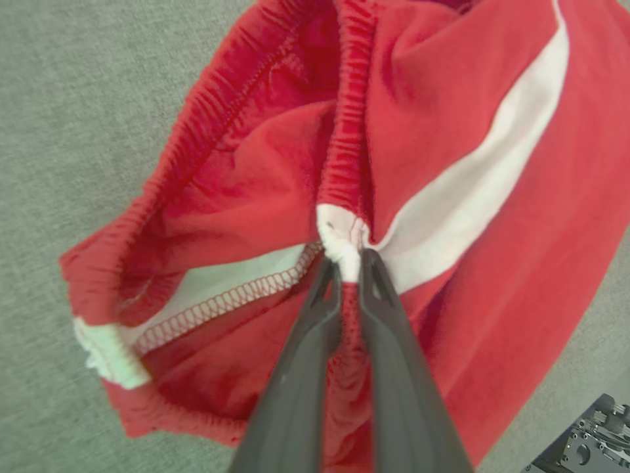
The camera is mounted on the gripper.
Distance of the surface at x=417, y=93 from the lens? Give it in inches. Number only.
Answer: 3.7
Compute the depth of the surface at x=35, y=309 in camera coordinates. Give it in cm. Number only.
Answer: 10.4
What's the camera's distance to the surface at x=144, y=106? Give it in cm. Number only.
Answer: 12.2
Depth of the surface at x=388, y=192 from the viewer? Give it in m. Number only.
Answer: 0.097
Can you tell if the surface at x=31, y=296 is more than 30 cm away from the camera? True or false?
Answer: false
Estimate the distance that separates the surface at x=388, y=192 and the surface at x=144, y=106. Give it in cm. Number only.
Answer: 9.4
